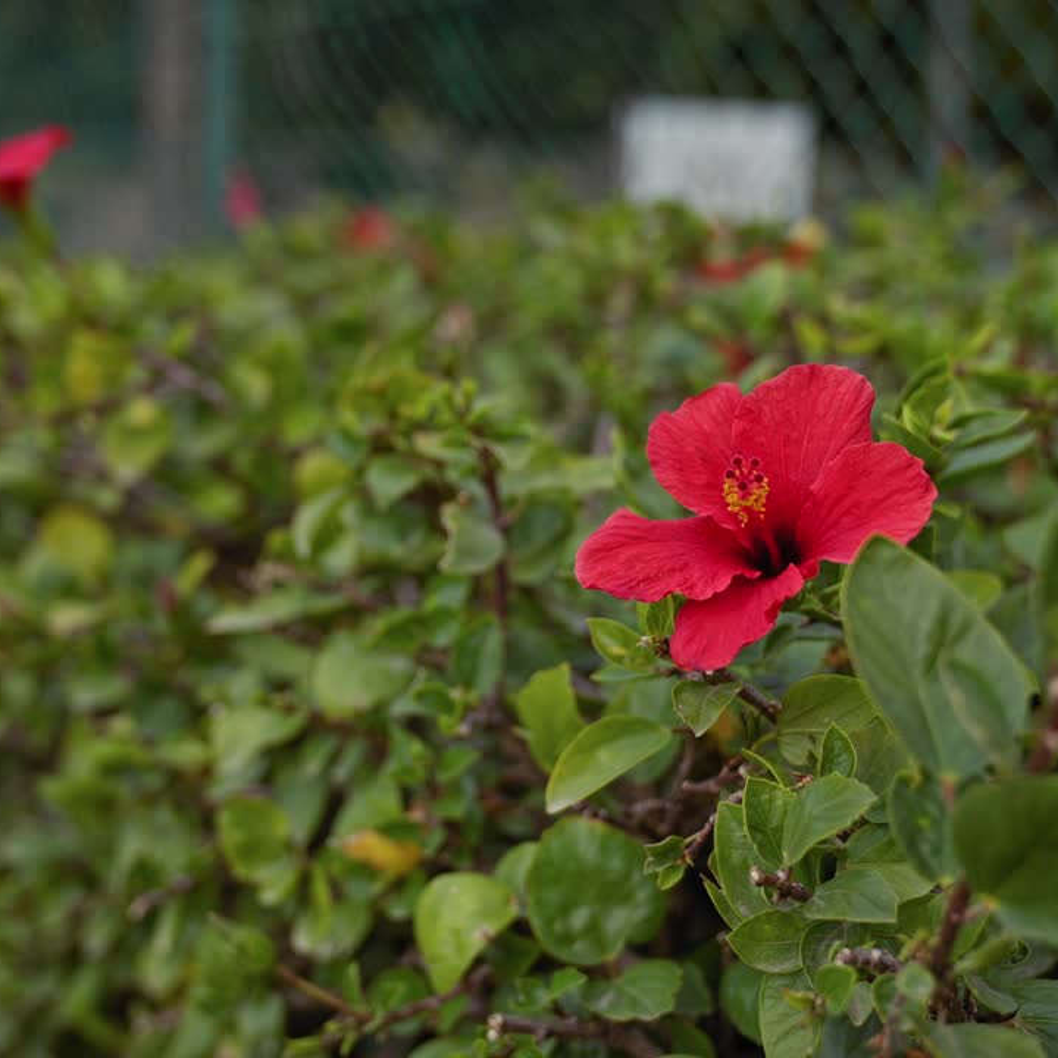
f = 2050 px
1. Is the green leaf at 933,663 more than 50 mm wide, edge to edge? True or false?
False.
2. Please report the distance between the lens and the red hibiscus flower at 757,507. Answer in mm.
Approximately 629 mm.
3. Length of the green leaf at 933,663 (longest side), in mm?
Approximately 68 mm.
